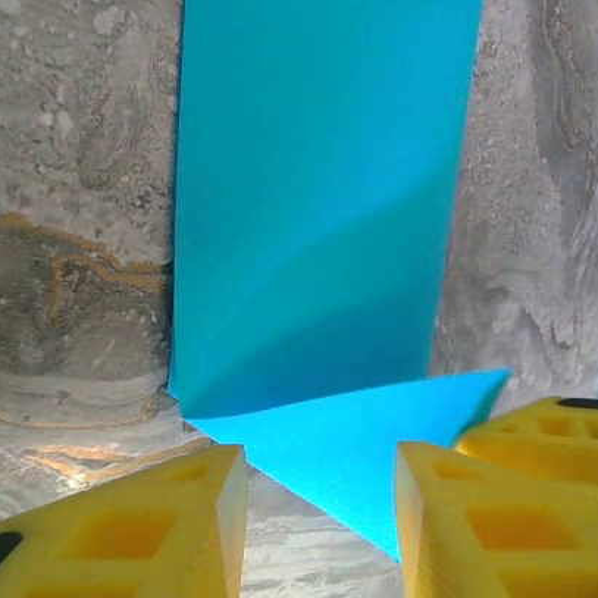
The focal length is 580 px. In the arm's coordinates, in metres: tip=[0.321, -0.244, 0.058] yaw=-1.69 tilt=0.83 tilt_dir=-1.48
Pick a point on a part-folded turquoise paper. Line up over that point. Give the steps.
Part-folded turquoise paper: at (329, 28)
Where the gripper would land: (172, 385)
Error right in the image ≈ 0.047 m
Error up in the image ≈ 0.073 m
Image right, in the arm's axes = (cos(yaw), sin(yaw)) = (cos(-1.69), sin(-1.69)) = (-0.119, -0.993)
Image up, in the arm's axes = (-sin(yaw), cos(yaw)) = (0.993, -0.119)
Move = error right × image right + error up × image up = 0.047 × (-0.119, -0.993) + 0.073 × (0.993, -0.119) = (0.067, -0.055) m
Goal = tip + move = (0.321, -0.244) + (0.067, -0.055) = (0.388, -0.299) m
Distance to move = √(0.067² + (-0.055)²) = 0.087 m
Lined up before the move (within 0.02 m)? 0.087 ≥ 0.02, so no
